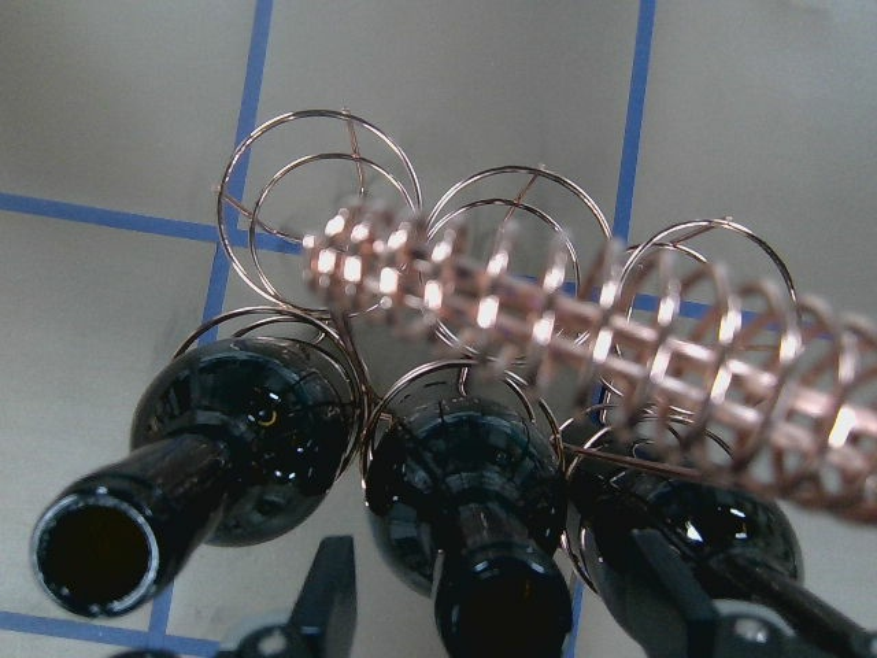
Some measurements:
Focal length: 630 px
**Which way should the end effector shift to line up with the bottle at 241,425, left or right?**
Left

**The bottle at 241,425 — how far ahead of the fingertips along the approach axis?**
3.2 cm

**up or down, end-effector frame, gripper line to the bottle at 241,425, how far**
Up 2.7 cm

